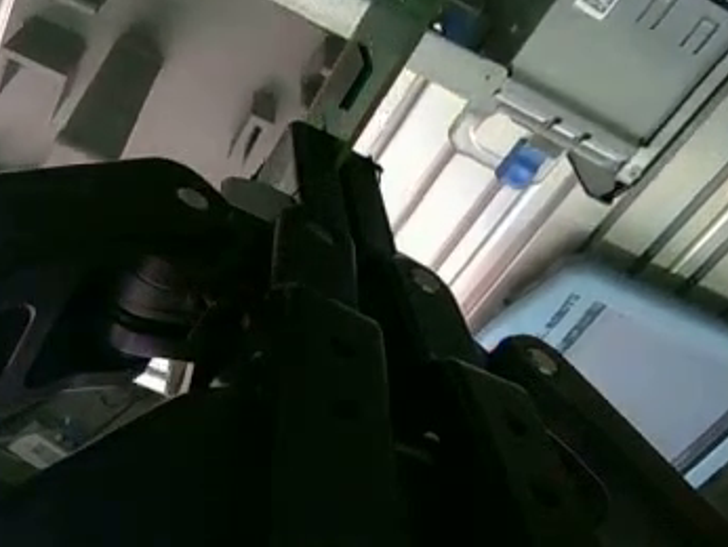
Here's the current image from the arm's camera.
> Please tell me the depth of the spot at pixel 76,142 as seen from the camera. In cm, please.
35.8 centimetres
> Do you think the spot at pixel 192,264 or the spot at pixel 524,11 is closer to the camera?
the spot at pixel 192,264
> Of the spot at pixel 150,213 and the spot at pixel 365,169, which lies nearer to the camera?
the spot at pixel 150,213
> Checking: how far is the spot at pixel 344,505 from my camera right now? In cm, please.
7.5 centimetres
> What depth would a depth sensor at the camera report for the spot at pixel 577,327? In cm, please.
56.8 centimetres
